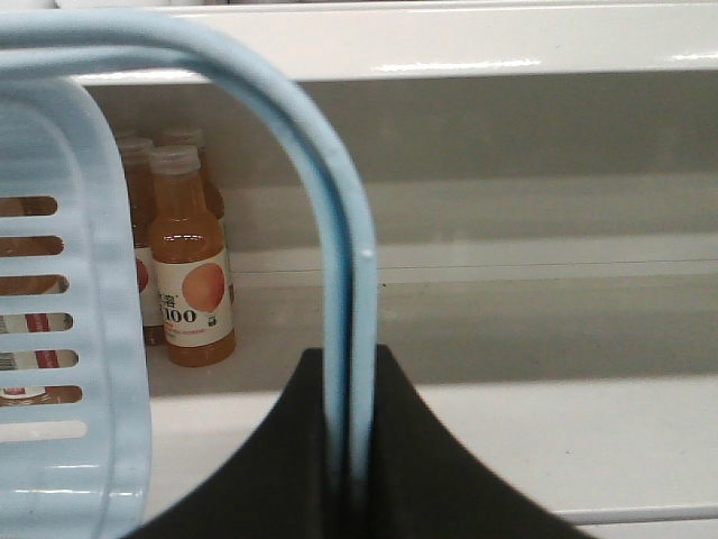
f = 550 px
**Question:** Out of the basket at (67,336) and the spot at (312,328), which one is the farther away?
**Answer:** Probably the spot at (312,328).

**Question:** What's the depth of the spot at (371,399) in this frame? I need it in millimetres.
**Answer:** About 95 mm.

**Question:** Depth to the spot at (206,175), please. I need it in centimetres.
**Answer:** Estimated at 49.9 cm.

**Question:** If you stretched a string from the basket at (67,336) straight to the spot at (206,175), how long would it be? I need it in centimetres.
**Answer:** Best guess: 29.9 cm.

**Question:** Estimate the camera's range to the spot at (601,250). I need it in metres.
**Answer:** Maybe 0.648 m.

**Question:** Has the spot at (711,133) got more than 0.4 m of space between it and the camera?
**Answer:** Yes.

